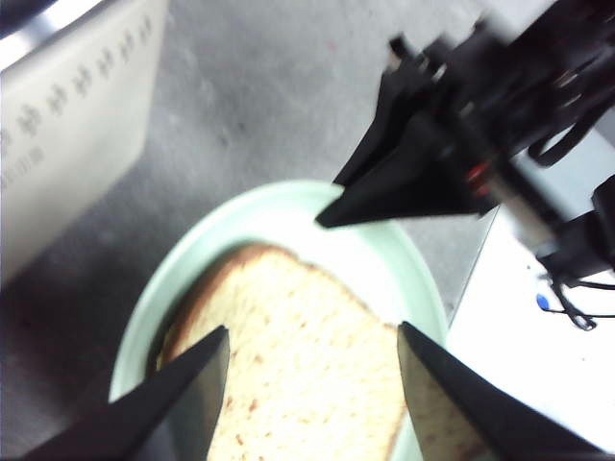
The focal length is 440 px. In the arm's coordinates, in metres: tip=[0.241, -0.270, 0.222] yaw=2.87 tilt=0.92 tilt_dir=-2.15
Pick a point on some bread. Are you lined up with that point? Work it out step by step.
Bread: at (314, 391)
Spot straight below the gripper: (252, 382)
Error right in the image ~ 0.029 m
Error up in the image ~ -0.002 m
Image right, in the arm's axes = (cos(yaw), sin(yaw)) = (cos(2.87), sin(2.87)) = (-0.963, 0.268)
Image up, in the arm's axes = (-sin(yaw), cos(yaw)) = (-0.268, -0.963)
Move = error right * image right + error up * image up = 0.029 * (-0.963, 0.268) + (-0.002) * (-0.268, -0.963) = (-0.027, 0.010) m
New position = tip + move = (0.241, -0.270) + (-0.027, 0.010) = (0.214, -0.260) m
Distance to move = sqrt((-0.027)**2 + 0.010**2) = 0.029 m
Lined up (within 0.02 m)? 0.029 >= 0.02, so no
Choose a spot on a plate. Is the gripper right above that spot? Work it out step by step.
Plate: at (375, 258)
Spot straight below the gripper: (252, 382)
Error right in the image ~ 0.075 m
Error up in the image ~ 0.077 m
Image right, in the arm's axes = (cos(yaw), sin(yaw)) = (cos(2.87), sin(2.87)) = (-0.963, 0.268)
Image up, in the arm's axes = (-sin(yaw), cos(yaw)) = (-0.268, -0.963)
Move = error right * image right + error up * image up = 0.075 * (-0.963, 0.268) + 0.077 * (-0.268, -0.963) = (-0.093, -0.054) m
New position = tip + move = (0.241, -0.270) + (-0.093, -0.054) = (0.148, -0.324) m
Distance to move = sqrt((-0.093)**2 + (-0.054)**2) = 0.108 m
Lined up (within 0.02 m)? 0.108 >= 0.02, so no
